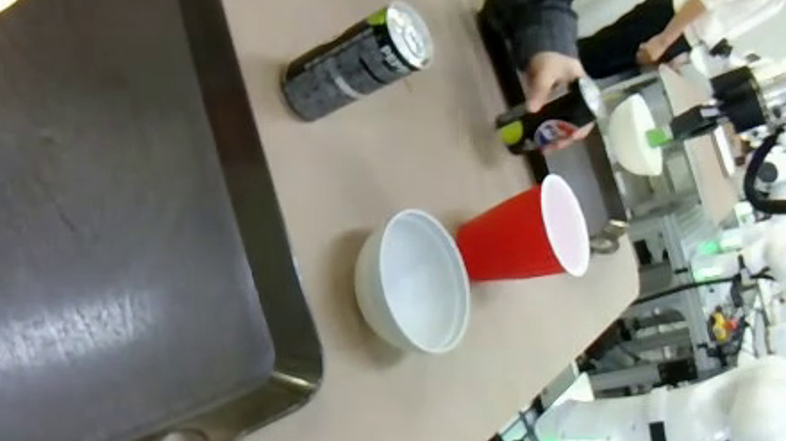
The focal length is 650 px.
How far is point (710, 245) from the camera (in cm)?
281.0
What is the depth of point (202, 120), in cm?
42.3
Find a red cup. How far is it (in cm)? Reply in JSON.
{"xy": [533, 236], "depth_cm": 54.7}
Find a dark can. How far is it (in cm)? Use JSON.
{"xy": [384, 47], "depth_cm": 41.6}
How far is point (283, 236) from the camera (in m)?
0.418
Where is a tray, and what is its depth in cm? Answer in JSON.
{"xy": [59, 284], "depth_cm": 31.9}
